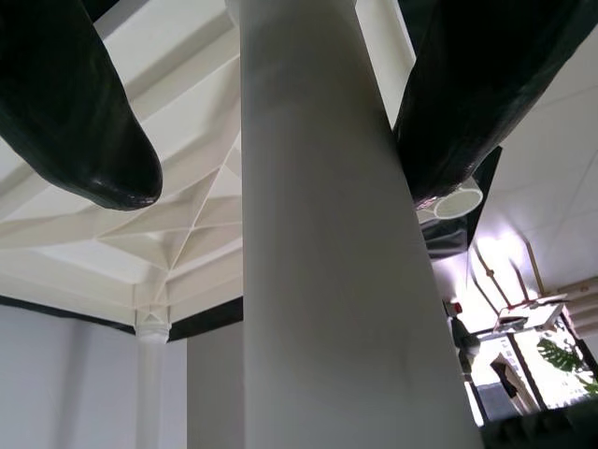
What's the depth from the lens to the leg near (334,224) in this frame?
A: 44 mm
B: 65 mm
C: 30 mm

B

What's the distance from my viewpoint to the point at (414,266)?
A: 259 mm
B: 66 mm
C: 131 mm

B

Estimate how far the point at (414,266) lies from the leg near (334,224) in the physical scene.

16 mm.

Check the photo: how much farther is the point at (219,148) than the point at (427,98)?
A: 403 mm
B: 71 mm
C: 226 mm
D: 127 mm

C

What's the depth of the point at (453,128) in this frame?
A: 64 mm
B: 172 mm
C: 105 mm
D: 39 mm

A

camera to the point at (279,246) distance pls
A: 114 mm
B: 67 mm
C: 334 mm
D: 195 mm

B

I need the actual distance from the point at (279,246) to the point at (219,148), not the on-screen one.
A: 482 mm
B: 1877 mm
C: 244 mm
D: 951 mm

C

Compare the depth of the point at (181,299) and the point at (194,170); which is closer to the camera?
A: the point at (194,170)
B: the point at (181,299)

A

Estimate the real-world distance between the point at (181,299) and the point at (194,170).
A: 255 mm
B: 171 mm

A

